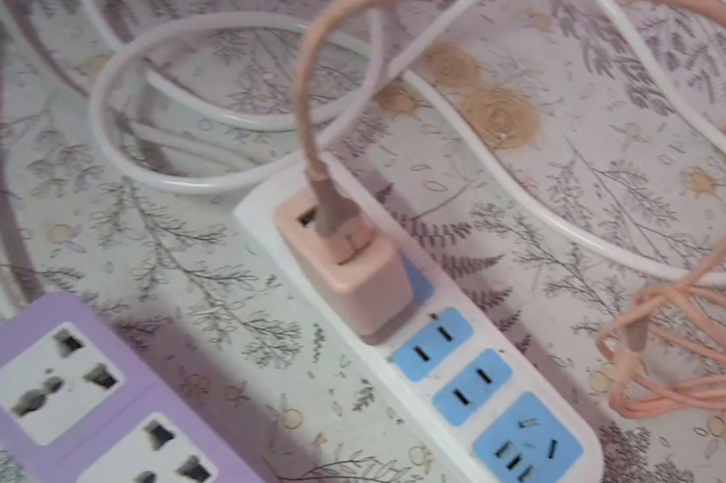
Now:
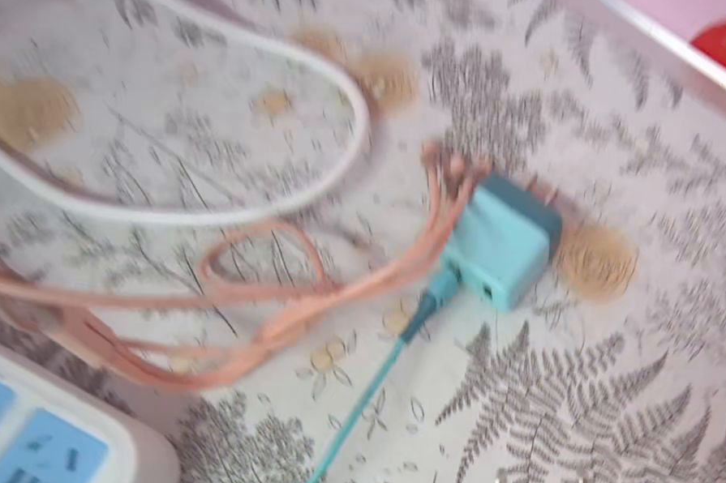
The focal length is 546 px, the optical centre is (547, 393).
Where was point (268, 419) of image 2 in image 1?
[666, 462]
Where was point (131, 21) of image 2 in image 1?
[592, 68]
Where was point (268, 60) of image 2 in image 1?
[699, 142]
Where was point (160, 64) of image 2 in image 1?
[612, 114]
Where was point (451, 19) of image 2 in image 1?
out of view
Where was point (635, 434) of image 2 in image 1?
out of view
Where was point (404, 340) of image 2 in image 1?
out of view
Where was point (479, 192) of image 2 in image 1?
out of view
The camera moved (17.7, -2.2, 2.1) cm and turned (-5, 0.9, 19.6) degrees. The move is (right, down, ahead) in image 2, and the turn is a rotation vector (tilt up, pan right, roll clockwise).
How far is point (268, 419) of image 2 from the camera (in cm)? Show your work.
In image 1: (666, 462)
Lens distortion: small
Without the rotation = (666, 462) rotated by (5, -0.9, -19.6) degrees = (665, 373)
Disparity in x = 665 − 268 = 397 px
Pixels from centre = 665 − 547 = 118 px
Depth = (focal length × move right − pixels from centre × move ahead) ÷ disparity = (546 × 17.7 − 118 × 2.1) ÷ 397 = (9664.2 − 247.8) ÷ 397 = 9416.4 ÷ 397 = 23.7 cm
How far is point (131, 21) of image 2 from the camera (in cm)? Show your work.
In image 1: (592, 68)
Lens distortion: small, but non-square pixels can throw off triangulation
Estimated depth ≈ 29.1 cm
